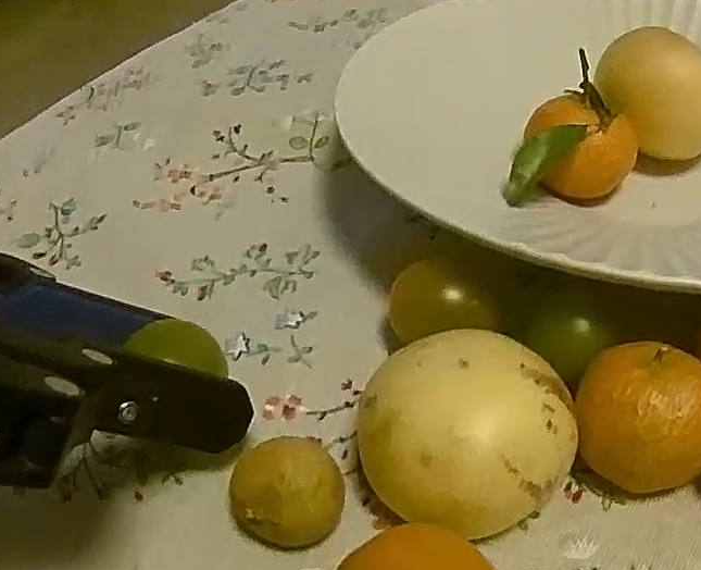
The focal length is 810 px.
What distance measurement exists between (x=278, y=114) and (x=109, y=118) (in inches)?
3.37

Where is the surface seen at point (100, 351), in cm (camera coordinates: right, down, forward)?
(-5.3, 1.3, 16.6)

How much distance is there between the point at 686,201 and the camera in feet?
0.882

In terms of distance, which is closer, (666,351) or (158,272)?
(666,351)

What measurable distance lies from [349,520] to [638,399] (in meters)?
0.075

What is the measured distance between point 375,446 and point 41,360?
76 millimetres

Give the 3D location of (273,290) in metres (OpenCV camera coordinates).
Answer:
(-0.025, 0.002, 0.260)

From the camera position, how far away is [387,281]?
0.848 feet

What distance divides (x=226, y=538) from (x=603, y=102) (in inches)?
7.07

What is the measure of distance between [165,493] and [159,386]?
4.2 cm

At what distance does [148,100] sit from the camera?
37.4cm

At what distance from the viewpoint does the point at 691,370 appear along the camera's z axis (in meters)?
0.180

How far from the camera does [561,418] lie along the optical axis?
0.173 metres

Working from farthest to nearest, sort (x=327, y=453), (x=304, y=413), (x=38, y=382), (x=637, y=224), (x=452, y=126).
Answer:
(x=452, y=126), (x=637, y=224), (x=304, y=413), (x=327, y=453), (x=38, y=382)

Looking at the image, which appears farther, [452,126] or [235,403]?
[452,126]

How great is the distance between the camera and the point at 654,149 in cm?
27.3

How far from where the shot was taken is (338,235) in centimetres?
27.9

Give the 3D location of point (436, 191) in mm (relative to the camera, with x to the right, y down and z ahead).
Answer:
(25, -27, 235)

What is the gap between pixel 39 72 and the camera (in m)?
1.368

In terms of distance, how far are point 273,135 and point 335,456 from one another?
6.55 inches

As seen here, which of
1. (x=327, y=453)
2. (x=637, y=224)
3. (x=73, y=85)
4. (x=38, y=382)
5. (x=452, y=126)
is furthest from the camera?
(x=73, y=85)

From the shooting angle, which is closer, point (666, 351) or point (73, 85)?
point (666, 351)

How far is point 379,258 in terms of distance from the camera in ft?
0.879
